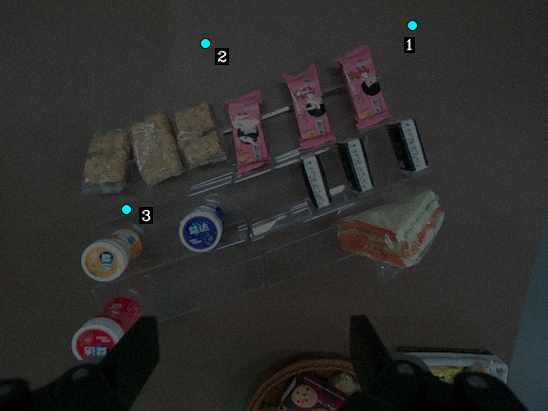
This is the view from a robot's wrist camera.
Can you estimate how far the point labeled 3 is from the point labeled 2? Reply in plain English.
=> Approximately 320 millimetres.
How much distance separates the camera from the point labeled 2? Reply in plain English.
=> Depth: 554 millimetres.
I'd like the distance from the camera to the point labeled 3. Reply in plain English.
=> 590 millimetres, roughly.
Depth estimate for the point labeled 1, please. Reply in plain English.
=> Around 567 millimetres.
